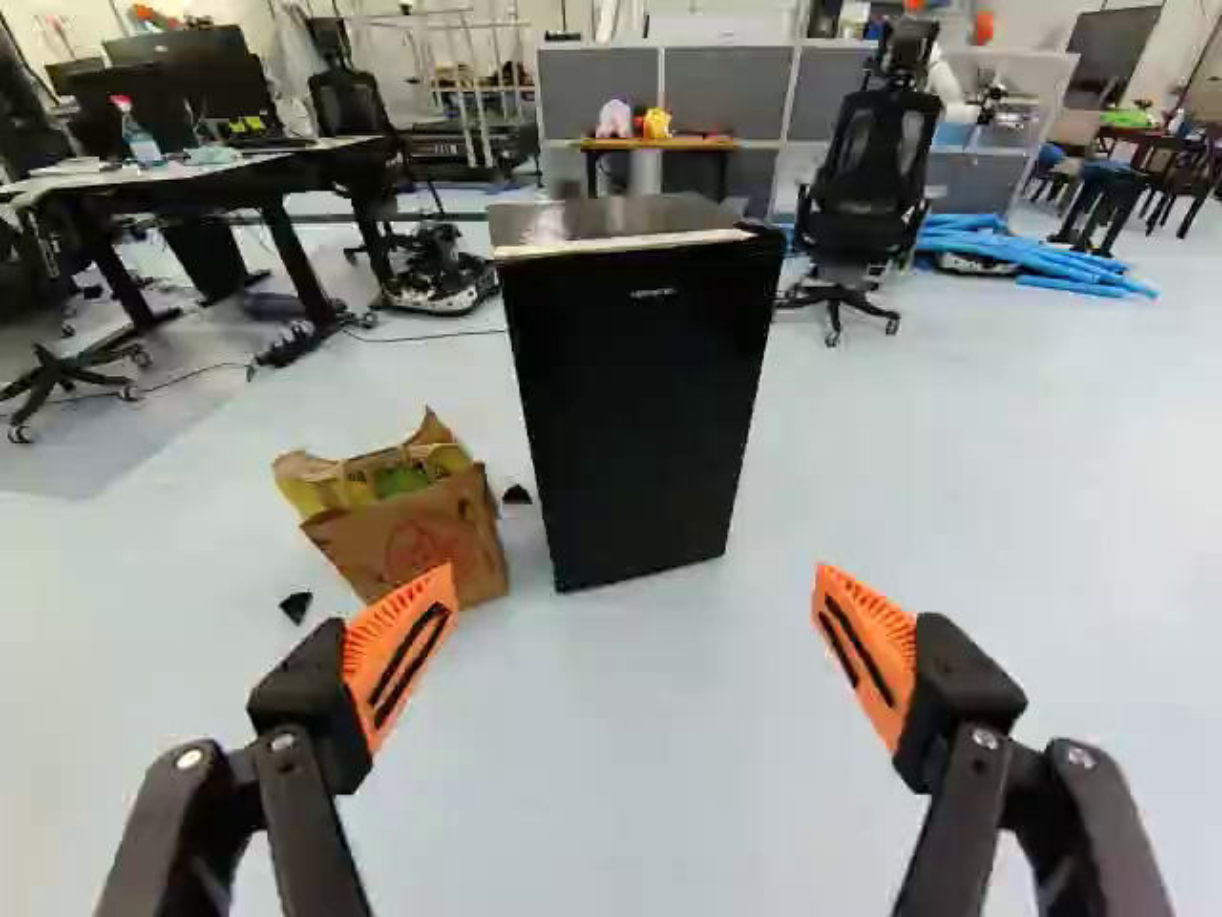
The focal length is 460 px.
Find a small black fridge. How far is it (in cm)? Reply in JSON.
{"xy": [638, 392], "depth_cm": 82.6}
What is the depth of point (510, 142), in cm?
502.8
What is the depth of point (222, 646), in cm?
103.9
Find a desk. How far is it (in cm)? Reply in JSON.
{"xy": [191, 172], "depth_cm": 142.9}
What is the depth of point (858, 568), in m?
1.192
